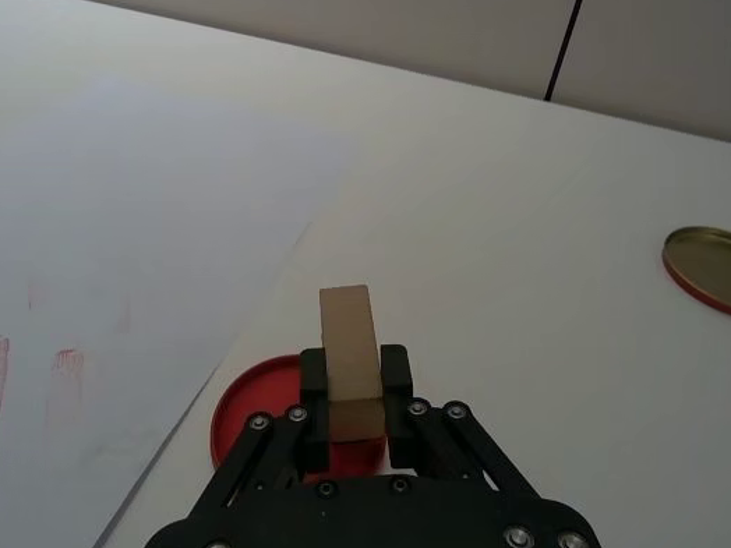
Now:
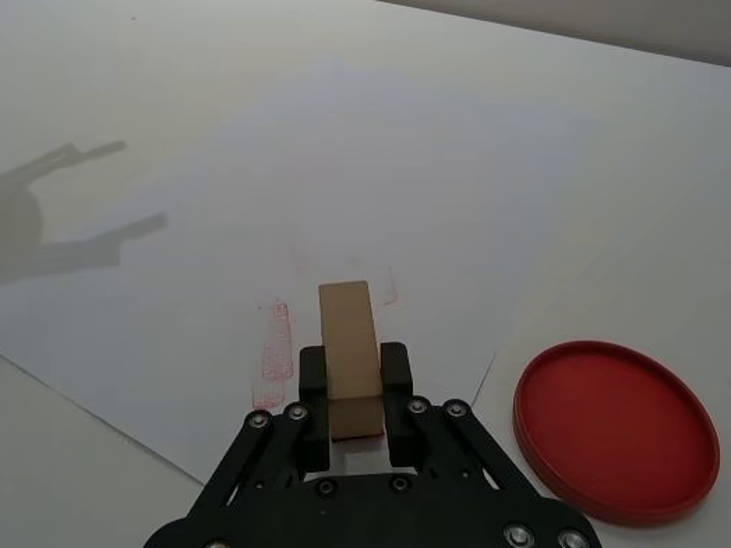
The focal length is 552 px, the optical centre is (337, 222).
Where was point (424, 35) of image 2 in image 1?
[206, 57]
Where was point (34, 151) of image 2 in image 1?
out of view
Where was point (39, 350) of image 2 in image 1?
out of view
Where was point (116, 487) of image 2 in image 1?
out of view
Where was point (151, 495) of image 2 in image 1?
out of view
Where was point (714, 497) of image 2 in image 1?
hidden
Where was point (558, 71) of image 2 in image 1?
[326, 90]
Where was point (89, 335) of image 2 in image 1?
out of view
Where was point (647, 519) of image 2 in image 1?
hidden
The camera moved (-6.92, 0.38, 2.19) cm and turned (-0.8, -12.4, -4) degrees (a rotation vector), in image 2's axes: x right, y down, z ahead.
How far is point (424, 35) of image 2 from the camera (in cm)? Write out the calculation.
In image 1: (206, 57)
Lens distortion: small
Without the rotation = (206, 57) rotated by (0.8, 12.4, 4) degrees = (339, 48)
Parallax in x = 339 - 424 = -85 px
Pixels from centre = 339 - 337 = 2 px
Depth = (focal length · move right - pixels from centre · move ahead) / parallax = (552 · (-6.92) - 2 · 2.19) / (-85) = (-3819.84 - 4.38) / (-85) = -3824.22 / (-85) = 45.0 cm
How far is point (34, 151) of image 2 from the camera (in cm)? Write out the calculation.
In image 1: out of view, so can't triangulate
Estimated depth ≈ 32.5 cm
